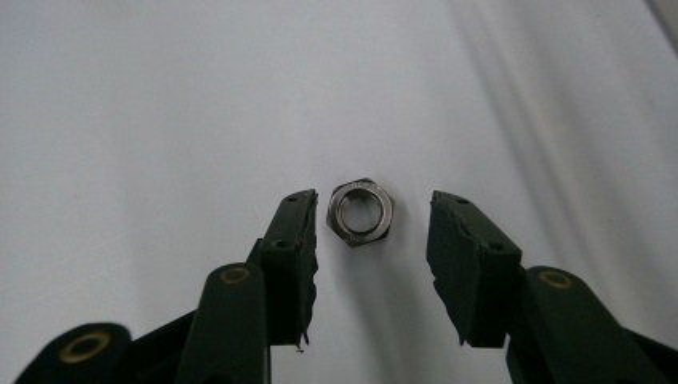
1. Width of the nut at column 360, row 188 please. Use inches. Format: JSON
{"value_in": 0.9}
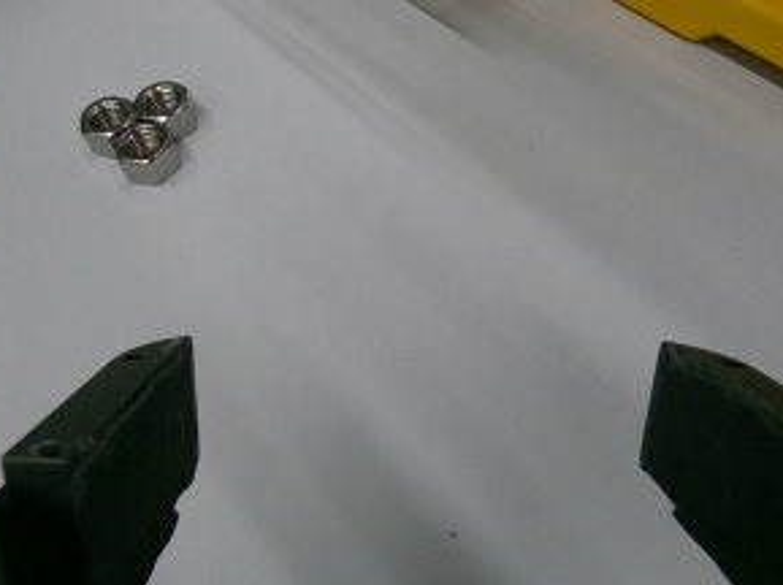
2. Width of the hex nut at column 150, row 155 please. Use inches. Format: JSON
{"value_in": 0.8}
